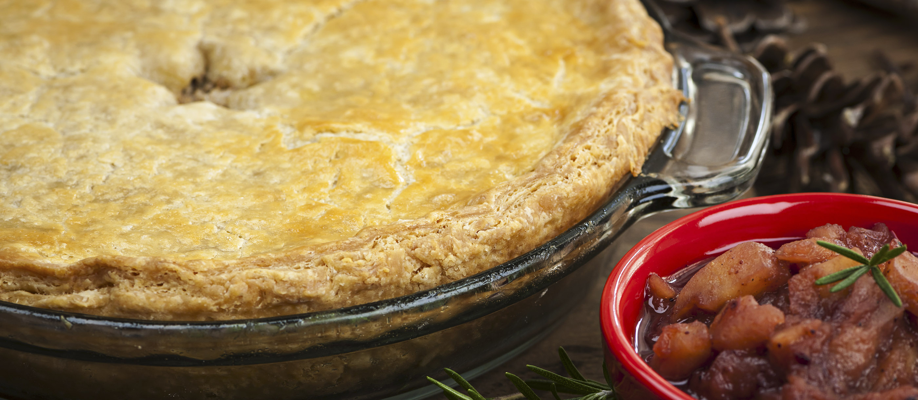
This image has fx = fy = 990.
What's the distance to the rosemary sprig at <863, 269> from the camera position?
roughly 213 mm
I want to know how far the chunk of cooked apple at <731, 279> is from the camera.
roughly 234 mm
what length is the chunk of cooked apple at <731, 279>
roughly 27 mm
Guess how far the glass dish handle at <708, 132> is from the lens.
roughly 328 mm
